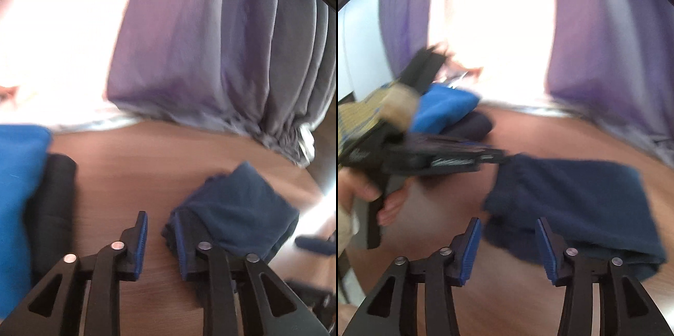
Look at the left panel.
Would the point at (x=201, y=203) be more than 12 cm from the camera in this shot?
yes
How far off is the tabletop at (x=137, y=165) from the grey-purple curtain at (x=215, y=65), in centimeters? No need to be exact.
28
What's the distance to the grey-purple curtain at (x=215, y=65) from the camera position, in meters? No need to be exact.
0.29
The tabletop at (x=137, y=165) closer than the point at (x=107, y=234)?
no
